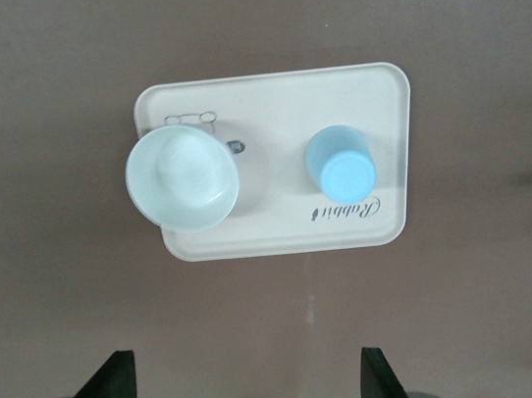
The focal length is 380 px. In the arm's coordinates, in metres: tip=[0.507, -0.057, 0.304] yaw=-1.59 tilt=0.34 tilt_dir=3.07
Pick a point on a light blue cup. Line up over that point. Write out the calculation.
Light blue cup: pixel (340, 161)
Spot straight below the gripper: (269, 155)
Error right in the image ≈ 0.072 m
Error up in the image ≈ 0.017 m
Image right, in the arm's axes = (cos(yaw), sin(yaw)) = (cos(-1.59), sin(-1.59)) = (-0.019, -1.000)
Image up, in the arm's axes = (-sin(yaw), cos(yaw)) = (1.000, -0.019)
Move = error right × image right + error up × image up = 0.072 × (-0.019, -1.000) + 0.017 × (1.000, -0.019) = (0.016, -0.072) m
Target = tip + move = (0.507, -0.057) + (0.016, -0.072) = (0.523, -0.129) m
Distance to move = √(0.016² + (-0.072)²) = 0.074 m
Lined up already (within 0.02 m)? 0.074 ≥ 0.02, so no
